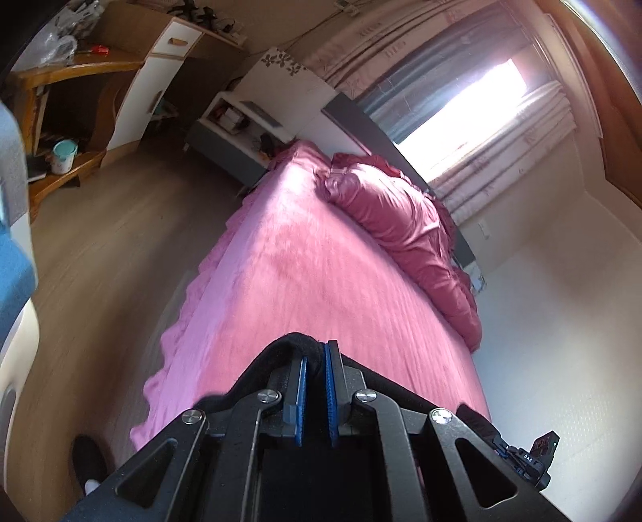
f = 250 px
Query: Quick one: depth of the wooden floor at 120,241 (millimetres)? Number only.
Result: 674
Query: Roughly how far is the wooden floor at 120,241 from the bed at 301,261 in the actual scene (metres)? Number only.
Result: 0.680
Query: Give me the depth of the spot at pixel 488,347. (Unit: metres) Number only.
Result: 1.842
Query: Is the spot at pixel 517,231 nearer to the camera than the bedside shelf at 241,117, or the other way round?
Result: bedside shelf at 241,117
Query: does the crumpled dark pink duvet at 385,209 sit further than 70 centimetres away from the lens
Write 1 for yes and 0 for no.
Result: 1
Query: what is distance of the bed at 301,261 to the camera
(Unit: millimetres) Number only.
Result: 552
